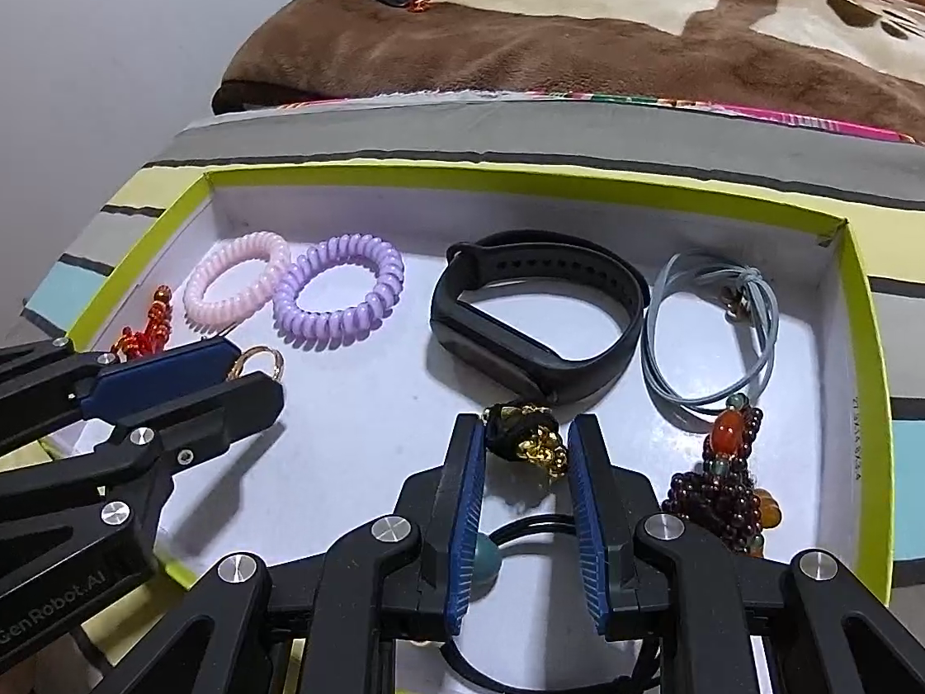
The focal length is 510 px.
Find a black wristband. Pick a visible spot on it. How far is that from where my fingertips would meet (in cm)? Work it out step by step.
Where the fingertips would meet: at (526, 444), depth ~ 12.9 cm
Black wristband: at (468, 332), depth ~ 14.1 cm
Forward = object depth - fingertip depth = 14.1 - 12.9 = 1.2 cm
Right of the fingertips ~ -1.6 cm
Down from the fingertips ~ -2.8 cm
Straight-line distance = sqrt(forward**2 + right**2 + down**2) = sqrt(1.2**2 + (-1.6)**2 + (-2.8)**2) = 3.4 cm
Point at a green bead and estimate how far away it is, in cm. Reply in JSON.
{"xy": [486, 574], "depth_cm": 10.7}
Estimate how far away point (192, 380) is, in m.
0.14
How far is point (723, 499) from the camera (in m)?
0.10
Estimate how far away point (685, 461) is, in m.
0.12
